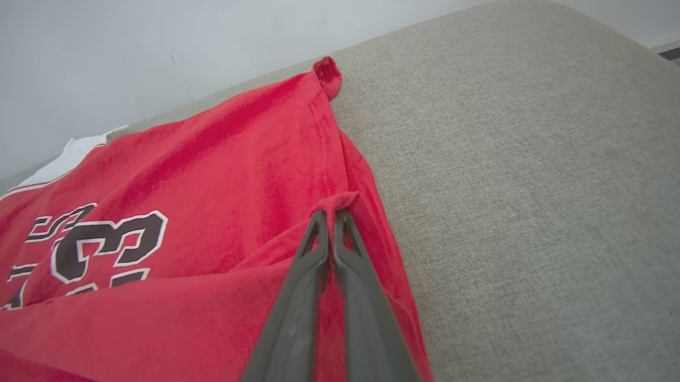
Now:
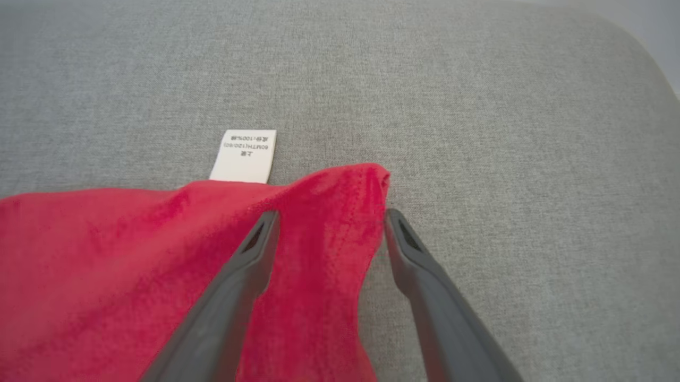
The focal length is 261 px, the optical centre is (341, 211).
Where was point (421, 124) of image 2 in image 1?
[379, 88]
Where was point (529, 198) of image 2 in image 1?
[463, 98]
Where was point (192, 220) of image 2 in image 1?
[251, 162]
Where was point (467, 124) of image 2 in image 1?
[410, 78]
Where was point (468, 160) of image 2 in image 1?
[414, 94]
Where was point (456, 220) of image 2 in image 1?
[412, 123]
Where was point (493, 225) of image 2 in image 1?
[439, 118]
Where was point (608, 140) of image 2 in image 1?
[520, 55]
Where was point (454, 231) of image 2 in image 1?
[412, 128]
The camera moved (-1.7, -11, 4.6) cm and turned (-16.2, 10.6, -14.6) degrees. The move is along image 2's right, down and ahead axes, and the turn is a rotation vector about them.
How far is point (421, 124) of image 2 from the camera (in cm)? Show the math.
Match in image 1: (379, 88)
Lens distortion: small
Without the rotation = (379, 88) rotated by (16.2, -10.6, 14.6) degrees = (379, -3)
Shift in y = -3 - 124 = -127 px
Pixels from centre = -3 - 211 = -214 px
Depth = (focal length * move down - pixels from centre * move ahead) / shift = (261 * (-11) - (-214) * 4.6) / (-127) = (-2871 - (-984.4)) / (-127) = -1886.6 / (-127) = 14.9 cm
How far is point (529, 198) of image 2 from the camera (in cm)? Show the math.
Match in image 1: (463, 98)
Lens distortion: small
Without the rotation = (463, 98) rotated by (16.2, -10.6, 14.6) degrees = (458, 45)
Shift in y = 45 - 198 = -153 px
Pixels from centre = 45 - 211 = -166 px
Depth = (focal length * move down - pixels from centre * move ahead) / shift = (261 * (-11) - (-166) * 4.6) / (-153) = (-2871 - (-763.6)) / (-153) = -2107.4 / (-153) = 13.8 cm
